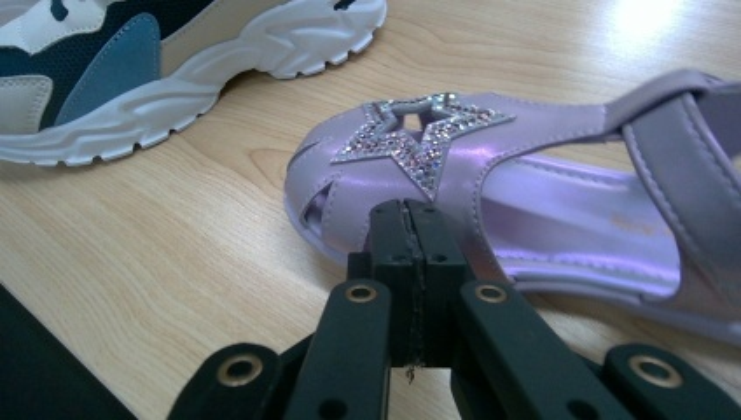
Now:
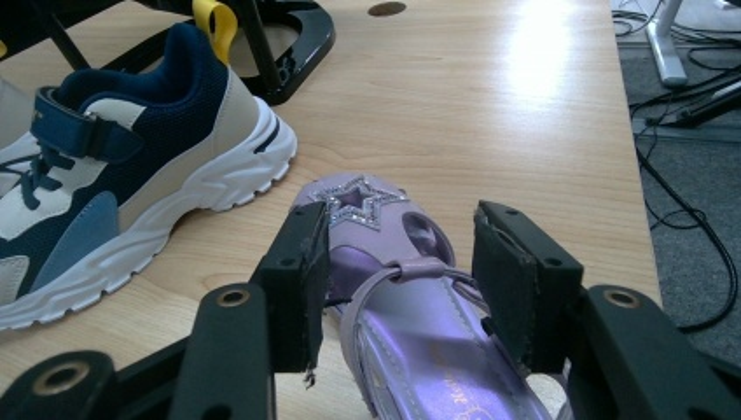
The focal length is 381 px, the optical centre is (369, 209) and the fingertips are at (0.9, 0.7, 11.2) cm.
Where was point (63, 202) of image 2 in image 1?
[95, 17]
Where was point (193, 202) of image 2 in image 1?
[251, 58]
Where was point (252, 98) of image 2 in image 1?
out of view
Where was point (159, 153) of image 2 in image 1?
out of view
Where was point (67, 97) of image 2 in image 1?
out of view
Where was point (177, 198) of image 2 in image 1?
[233, 48]
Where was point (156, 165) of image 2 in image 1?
out of view
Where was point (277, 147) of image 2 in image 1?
[362, 8]
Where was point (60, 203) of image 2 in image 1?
[91, 18]
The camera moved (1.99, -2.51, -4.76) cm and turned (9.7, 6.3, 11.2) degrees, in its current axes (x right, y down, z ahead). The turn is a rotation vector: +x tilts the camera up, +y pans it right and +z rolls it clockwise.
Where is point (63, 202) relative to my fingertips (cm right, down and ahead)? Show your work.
Match in image 1: (95, 17)
Lens distortion: small
Corrected for the turn = (95, 17) rotated by (-9.7, -6.3, -11.2) degrees = (17, 139)
Parallax in y = 139 - 202 = -63 px
Pixels from centre = 139 - 209 = -70 px
Depth = (focal length * move down - pixels from centre * move ahead) / parallax = (381 * (-2.51) - (-70) * (-4.76)) / (-63) = (-956.31 - 333.2) / (-63) = -1289.51 / (-63) = 20.5 cm
Right of the camera = (x - centre x) * depth / focal length = (63 - 369) * 20.5 / 381 = -16.5 cm
Down from the camera = (y - centre y) * depth / focal length = (202 - 209) * 20.5 / 381 = -0.4 cm
Offset = (right, down, depth) - fingertips = (-16.5, -0.4, 20.5) - (0.9, 0.7, 11.2) = (-17.4, -1.1, 9.3) cm
Between the fingers? no
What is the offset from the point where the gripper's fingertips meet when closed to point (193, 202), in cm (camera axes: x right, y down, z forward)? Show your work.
Match in image 1: (251, 58)
Lens distortion: small
Corrected for the turn = (251, 58) rotated by (-9.7, -6.3, -11.2) degrees = (189, 153)
Parallax in y = 153 - 202 = -49 px
Pixels from centre = 153 - 209 = -56 px
Depth = (focal length * move down - pixels from centre * move ahead) / parallax = (381 * (-2.51) - (-56) * (-4.76)) / (-49) = (-956.31 - 266.56) / (-49) = -1222.87 / (-49) = 25.0 cm
Right of the camera = (x - centre x) * depth / focal length = (193 - 369) * 25.0 / 381 = -11.5 cm
Down from the camera = (y - centre y) * depth / focal length = (202 - 209) * 25.0 / 381 = -0.5 cm
Offset = (right, down, depth) - fingertips = (-11.5, -0.5, 25.0) - (0.9, 0.7, 11.2) = (-12.4, -1.2, 13.8) cm
Between the fingers? no
